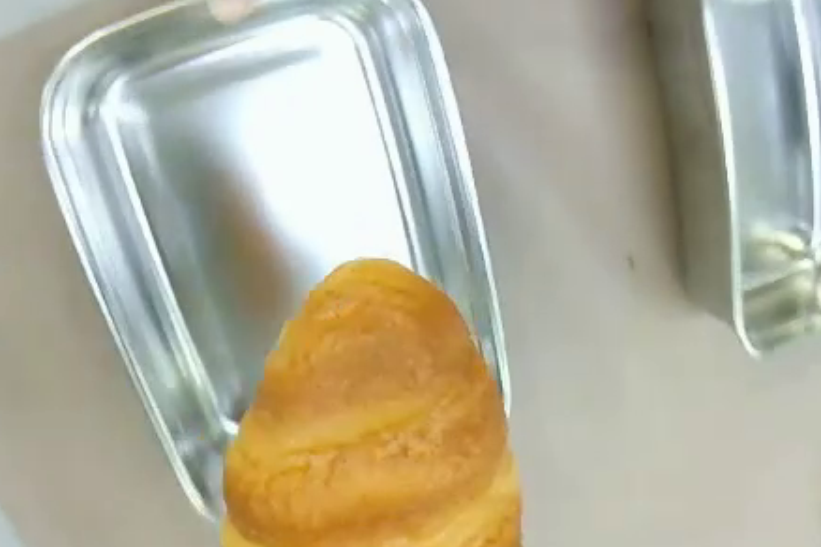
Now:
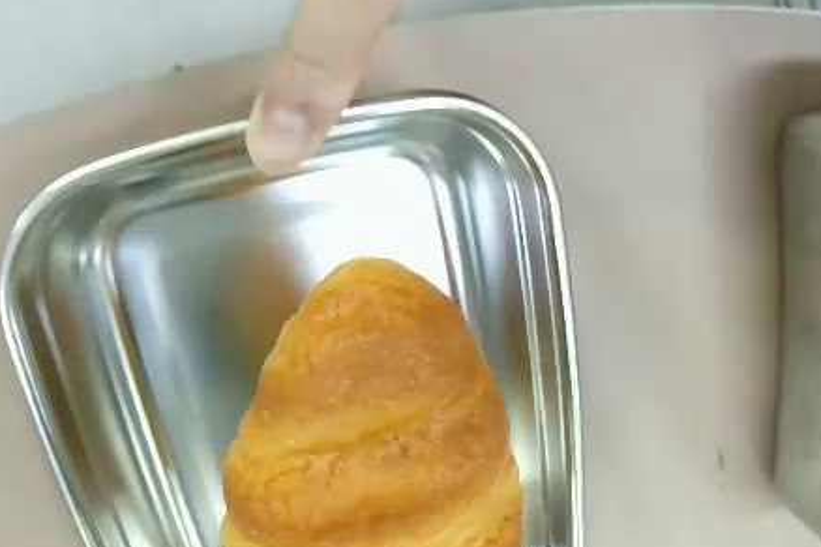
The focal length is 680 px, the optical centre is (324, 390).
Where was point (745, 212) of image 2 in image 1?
[623, 52]
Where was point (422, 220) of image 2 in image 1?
[349, 68]
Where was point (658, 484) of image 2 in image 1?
[579, 284]
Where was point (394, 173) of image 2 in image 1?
[324, 35]
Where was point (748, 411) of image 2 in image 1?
[653, 220]
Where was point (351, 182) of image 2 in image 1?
[292, 44]
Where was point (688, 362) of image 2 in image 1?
[589, 176]
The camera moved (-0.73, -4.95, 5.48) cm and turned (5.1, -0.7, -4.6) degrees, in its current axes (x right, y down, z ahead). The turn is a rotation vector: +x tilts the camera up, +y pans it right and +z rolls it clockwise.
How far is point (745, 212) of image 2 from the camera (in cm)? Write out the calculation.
Match in image 1: (623, 52)
Lens distortion: too large to triangulate
Depth ≈ 20.6 cm
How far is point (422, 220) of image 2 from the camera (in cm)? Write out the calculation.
Match in image 1: (349, 68)
Lens distortion: too large to triangulate
Depth ≈ 19.4 cm
